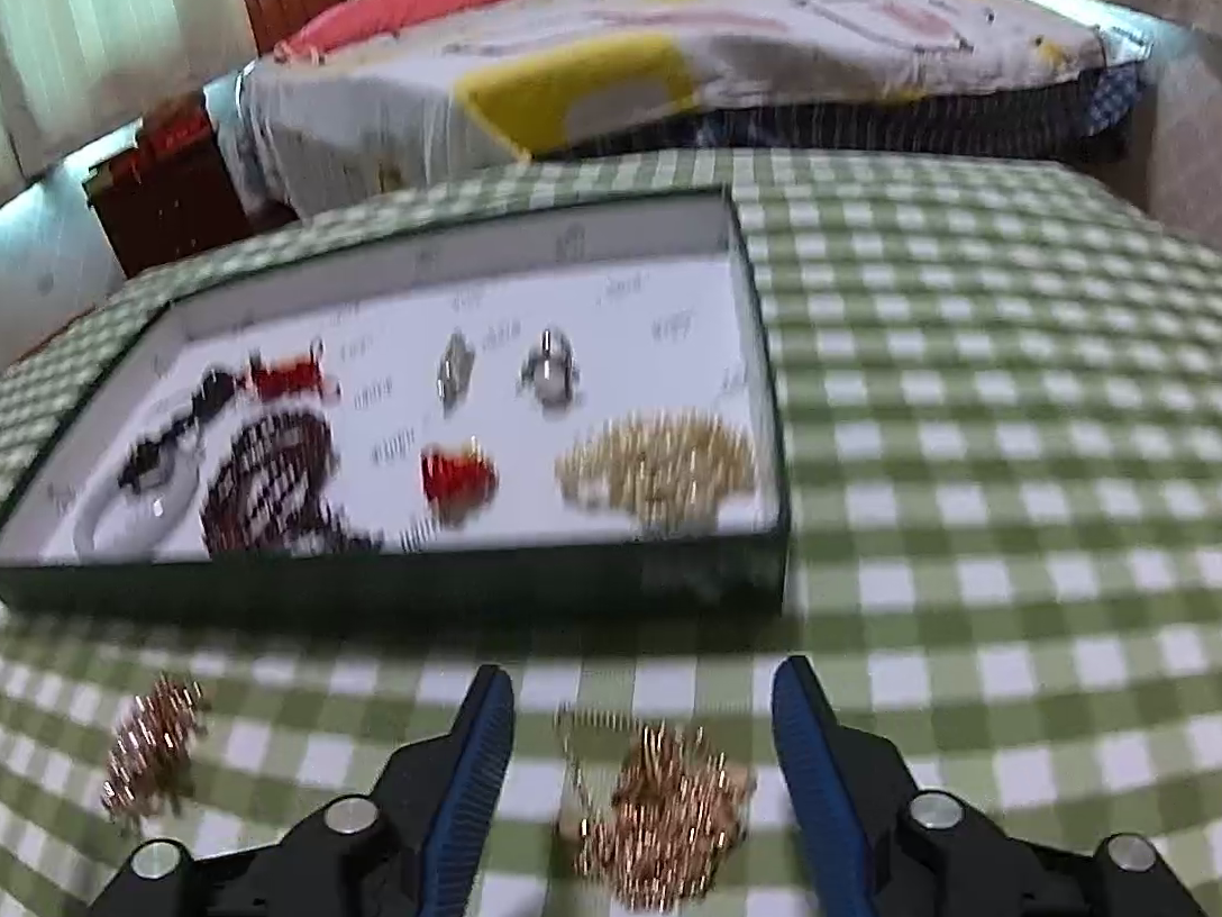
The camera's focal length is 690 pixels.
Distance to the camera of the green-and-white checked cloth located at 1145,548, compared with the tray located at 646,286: closer.
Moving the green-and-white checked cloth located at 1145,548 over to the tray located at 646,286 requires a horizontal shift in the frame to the left.
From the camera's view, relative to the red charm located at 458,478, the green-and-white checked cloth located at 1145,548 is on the right.
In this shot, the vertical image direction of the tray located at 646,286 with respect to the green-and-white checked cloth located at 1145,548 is up.
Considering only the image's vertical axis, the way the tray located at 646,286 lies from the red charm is up.
